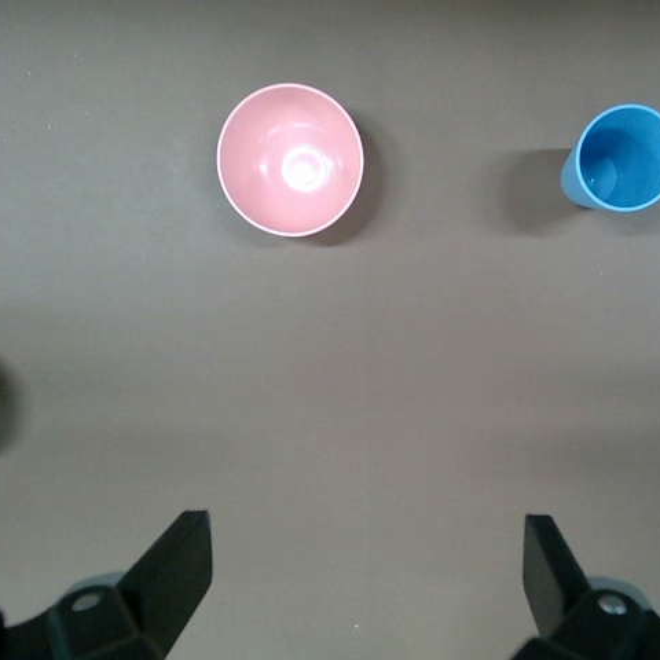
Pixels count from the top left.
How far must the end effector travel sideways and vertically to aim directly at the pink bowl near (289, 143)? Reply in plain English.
Aiming the tool tip at the pink bowl without moving forward requires 0.102 m to the left and 0.202 m up.
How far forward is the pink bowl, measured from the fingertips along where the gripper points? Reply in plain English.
The approach-axis offset between the TCP and the pink bowl is 0.385 m.
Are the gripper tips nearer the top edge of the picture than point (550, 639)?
Yes.
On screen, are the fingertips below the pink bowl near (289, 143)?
Yes.
